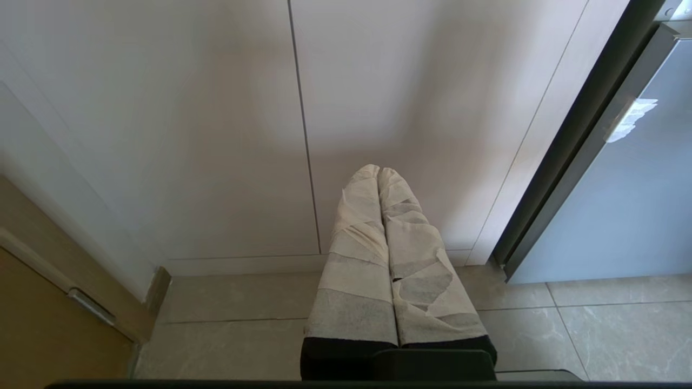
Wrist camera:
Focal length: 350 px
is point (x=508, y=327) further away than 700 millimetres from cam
yes
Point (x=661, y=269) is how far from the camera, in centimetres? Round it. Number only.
109
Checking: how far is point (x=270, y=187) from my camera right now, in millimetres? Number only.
833
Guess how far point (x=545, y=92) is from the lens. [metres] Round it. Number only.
0.67
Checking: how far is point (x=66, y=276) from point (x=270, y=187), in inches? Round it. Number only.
17
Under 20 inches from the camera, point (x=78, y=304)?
no
